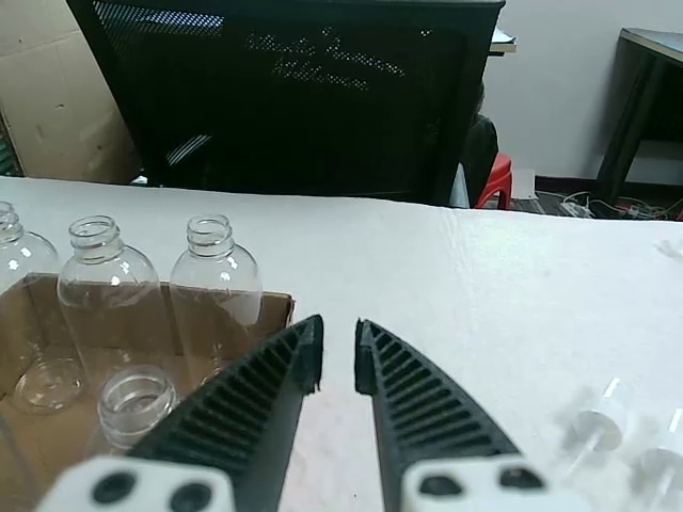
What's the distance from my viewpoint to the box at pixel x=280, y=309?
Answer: The box at pixel x=280, y=309 sits 26.6 cm from the camera.
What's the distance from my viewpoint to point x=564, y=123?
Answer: Point x=564, y=123 sits 233.6 cm from the camera.
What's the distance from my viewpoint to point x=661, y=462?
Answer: Point x=661, y=462 sits 24.8 cm from the camera.
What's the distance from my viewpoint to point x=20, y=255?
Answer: Point x=20, y=255 sits 21.4 cm from the camera.
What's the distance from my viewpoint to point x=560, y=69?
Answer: Point x=560, y=69 sits 218.8 cm from the camera.
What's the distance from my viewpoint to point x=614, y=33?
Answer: Point x=614, y=33 sits 209.7 cm from the camera.
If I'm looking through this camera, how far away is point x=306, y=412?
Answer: The range from the camera to point x=306, y=412 is 26.9 cm.
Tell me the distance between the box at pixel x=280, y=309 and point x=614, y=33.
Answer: The vector from the box at pixel x=280, y=309 to point x=614, y=33 has a length of 239.6 cm.
